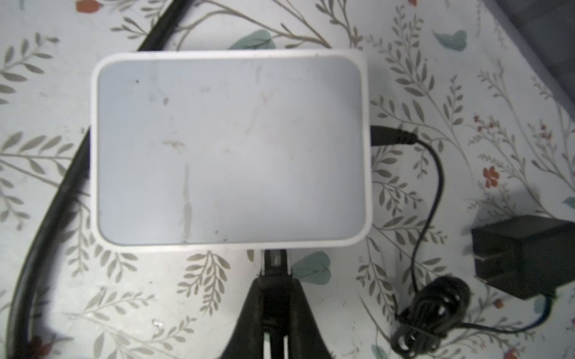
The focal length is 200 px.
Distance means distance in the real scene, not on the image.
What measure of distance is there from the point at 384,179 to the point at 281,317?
3.67 inches

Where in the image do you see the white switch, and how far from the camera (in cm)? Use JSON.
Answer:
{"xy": [230, 149], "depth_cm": 8.2}

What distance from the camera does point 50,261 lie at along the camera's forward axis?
91 mm

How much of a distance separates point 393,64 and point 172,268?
0.546ft

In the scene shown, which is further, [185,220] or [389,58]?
[389,58]

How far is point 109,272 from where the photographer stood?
0.315ft

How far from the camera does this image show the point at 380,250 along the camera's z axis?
125mm

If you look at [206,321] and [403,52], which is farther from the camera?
[403,52]

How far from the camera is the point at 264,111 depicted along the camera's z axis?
0.082m

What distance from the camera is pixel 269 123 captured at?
8.2 centimetres

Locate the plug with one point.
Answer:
[520,256]

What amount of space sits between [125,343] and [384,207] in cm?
15.4

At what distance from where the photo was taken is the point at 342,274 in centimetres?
12.0

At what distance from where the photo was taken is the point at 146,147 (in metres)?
0.081

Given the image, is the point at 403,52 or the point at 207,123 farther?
the point at 403,52

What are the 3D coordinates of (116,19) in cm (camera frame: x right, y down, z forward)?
(-7.6, -6.9, 9.5)

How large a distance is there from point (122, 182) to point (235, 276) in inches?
2.67

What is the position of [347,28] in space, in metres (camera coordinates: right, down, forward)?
(0.042, -0.080, 0.118)

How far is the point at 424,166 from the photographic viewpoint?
130 millimetres
